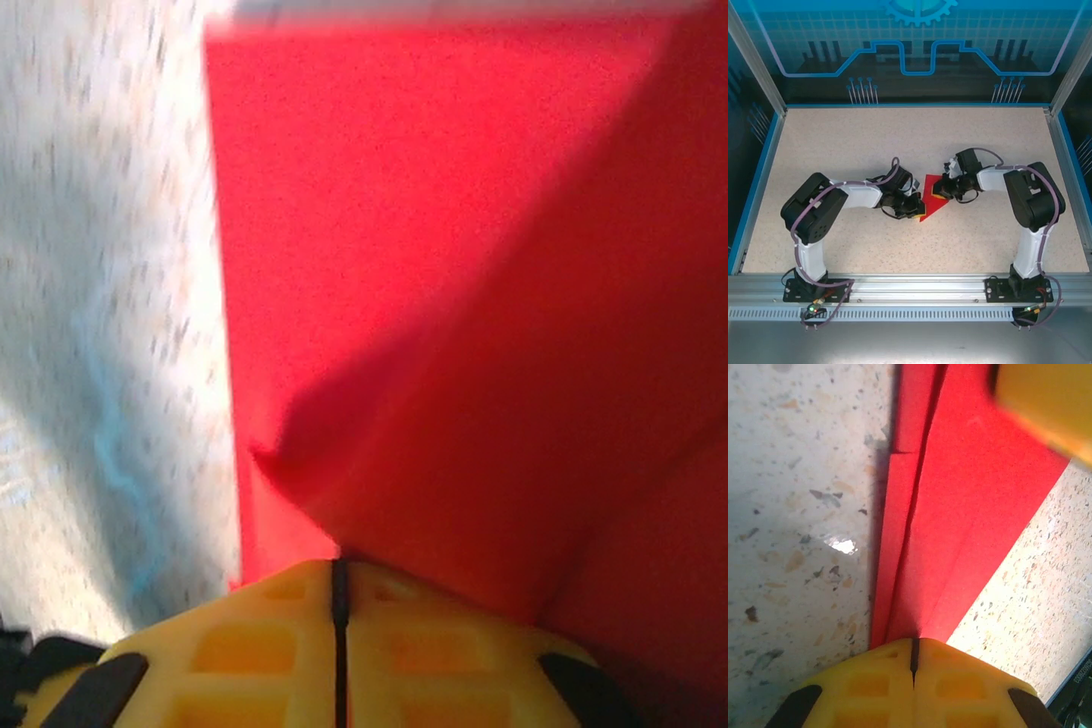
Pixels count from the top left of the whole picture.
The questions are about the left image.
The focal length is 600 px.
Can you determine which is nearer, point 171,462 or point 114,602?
point 171,462

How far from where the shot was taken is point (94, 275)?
0.14m

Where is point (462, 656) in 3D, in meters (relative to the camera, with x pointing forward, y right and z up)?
(0.066, 0.011, -0.032)

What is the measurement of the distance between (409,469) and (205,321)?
2.01 inches

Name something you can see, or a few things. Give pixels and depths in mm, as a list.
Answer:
- sheet (452, 258): 64 mm

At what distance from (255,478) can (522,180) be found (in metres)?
0.07

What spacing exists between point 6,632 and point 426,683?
0.569ft

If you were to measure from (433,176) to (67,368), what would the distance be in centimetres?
14.5

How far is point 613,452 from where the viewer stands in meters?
0.06

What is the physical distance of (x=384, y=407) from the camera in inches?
3.00

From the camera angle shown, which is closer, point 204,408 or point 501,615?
point 501,615

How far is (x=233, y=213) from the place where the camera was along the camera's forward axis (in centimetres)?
9.1

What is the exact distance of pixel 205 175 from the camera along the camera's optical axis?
3.70 inches

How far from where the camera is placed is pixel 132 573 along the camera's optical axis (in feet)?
0.59

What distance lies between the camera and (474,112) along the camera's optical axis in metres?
0.06

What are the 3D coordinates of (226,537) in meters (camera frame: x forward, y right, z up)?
(0.125, -0.029, -0.037)

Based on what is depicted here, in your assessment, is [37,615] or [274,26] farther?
[37,615]

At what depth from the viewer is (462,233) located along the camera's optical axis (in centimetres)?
6.2
